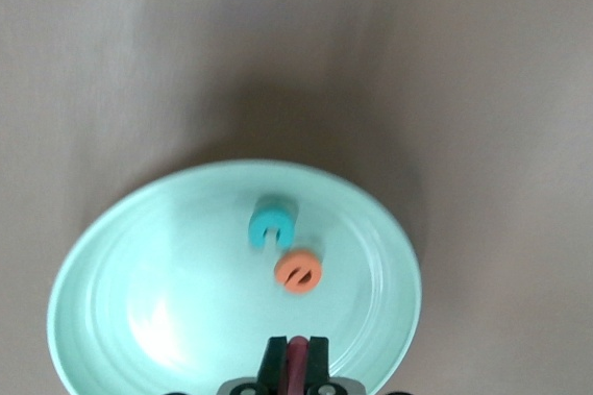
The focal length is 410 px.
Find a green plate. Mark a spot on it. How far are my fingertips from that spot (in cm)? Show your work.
Where the fingertips would meet: pixel (296, 360), depth: about 16.4 cm
Green plate: pixel (167, 304), depth: about 22.8 cm
Forward = object depth - fingertip depth = 22.8 - 16.4 = 6.4 cm
Right of the fingertips: about -7.7 cm
Down from the fingertips: about -0.7 cm
Straight-line distance = sqrt(forward^2 + right^2 + down^2) = sqrt(6.4^2 + (-7.7)^2 + (-0.7)^2) = 10.0 cm
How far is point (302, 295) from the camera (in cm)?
24.4
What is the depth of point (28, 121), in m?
0.180
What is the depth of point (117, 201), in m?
0.203
